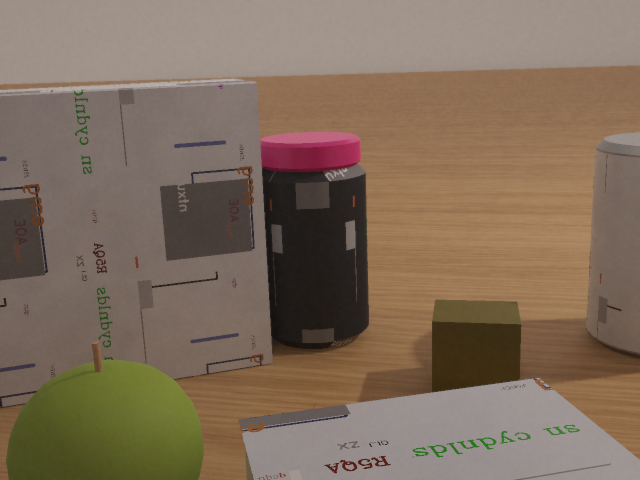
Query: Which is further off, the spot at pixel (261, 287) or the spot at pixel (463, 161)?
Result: The spot at pixel (463, 161) is further away.
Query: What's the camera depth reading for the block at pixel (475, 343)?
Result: Looks like 0.355 m.
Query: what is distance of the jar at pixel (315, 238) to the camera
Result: Around 0.402 m.
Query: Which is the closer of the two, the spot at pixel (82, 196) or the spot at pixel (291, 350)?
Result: That's the spot at pixel (82, 196).
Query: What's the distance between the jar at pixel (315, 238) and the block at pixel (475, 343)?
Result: roughly 0.101 m
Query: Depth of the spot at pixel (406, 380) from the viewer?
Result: Maybe 0.380 m.
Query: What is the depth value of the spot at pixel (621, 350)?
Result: I'd estimate 0.397 m.
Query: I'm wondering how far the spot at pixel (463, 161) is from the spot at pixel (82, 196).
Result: 0.786 m
